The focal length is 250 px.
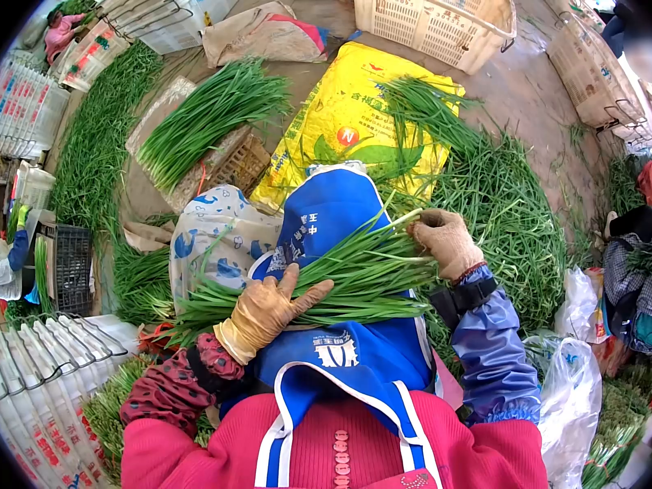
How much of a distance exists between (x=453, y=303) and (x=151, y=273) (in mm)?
976

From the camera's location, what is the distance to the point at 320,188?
40.6 cm

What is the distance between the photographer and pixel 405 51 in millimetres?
838

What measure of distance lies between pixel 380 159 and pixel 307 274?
23.80 inches

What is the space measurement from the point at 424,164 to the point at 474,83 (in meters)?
0.609

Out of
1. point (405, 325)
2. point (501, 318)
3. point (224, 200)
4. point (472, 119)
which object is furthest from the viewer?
point (472, 119)

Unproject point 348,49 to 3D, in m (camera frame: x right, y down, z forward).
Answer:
(0.087, -0.807, 0.799)

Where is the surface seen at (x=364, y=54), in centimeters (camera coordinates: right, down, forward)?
(15.0, -79.3, 80.9)

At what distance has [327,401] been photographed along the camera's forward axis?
204mm

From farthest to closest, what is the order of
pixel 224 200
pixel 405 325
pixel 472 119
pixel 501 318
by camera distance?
pixel 472 119 > pixel 224 200 > pixel 405 325 > pixel 501 318

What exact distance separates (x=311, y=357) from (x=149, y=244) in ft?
2.772

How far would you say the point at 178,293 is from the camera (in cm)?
36.7

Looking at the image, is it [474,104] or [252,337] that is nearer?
[252,337]

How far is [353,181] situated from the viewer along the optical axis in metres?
0.399

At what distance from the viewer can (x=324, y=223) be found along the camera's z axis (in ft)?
1.258

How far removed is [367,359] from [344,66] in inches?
40.37

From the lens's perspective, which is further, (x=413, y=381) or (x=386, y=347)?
(x=386, y=347)

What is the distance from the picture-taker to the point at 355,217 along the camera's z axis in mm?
381

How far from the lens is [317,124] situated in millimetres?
827

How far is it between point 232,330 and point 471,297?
32.4cm

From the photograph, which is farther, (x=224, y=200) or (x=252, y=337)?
(x=224, y=200)

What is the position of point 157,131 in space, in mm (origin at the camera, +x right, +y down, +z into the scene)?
(-444, -299, 500)

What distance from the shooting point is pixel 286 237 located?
521 millimetres
